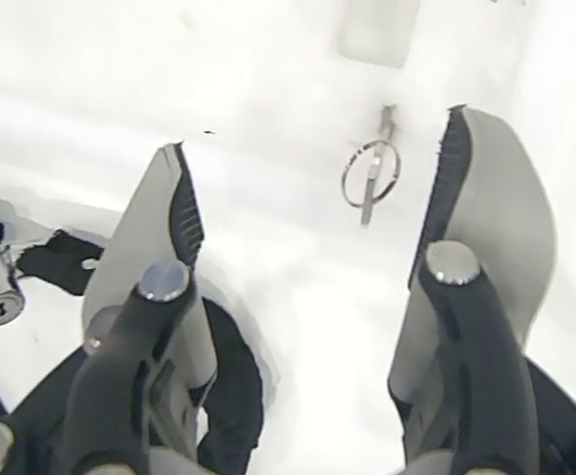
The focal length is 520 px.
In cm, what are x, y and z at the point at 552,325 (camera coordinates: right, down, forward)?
(10.3, 3.5, 20.3)

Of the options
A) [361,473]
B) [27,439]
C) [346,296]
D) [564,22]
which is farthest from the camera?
[361,473]

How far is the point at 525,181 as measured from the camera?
0.09 metres

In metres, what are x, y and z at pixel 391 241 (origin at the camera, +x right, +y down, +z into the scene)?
(0.040, 0.001, 0.207)

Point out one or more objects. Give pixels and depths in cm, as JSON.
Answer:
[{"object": "small silver ringed key", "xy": [370, 174], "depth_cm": 16.4}]

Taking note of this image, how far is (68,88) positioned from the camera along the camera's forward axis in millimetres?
184

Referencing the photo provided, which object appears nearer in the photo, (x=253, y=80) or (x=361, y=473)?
(x=253, y=80)

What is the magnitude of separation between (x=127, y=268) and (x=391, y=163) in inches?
3.58

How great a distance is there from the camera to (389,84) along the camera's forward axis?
153mm

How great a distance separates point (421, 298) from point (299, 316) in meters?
0.15

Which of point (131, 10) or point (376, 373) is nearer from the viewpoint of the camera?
point (131, 10)

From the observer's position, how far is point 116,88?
0.587 feet

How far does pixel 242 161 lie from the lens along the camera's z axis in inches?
6.93

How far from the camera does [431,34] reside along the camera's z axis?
14.3 cm

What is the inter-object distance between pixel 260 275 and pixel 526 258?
15.6 centimetres

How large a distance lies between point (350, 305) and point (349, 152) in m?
0.08

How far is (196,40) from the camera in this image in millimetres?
165

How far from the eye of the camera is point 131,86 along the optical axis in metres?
0.18
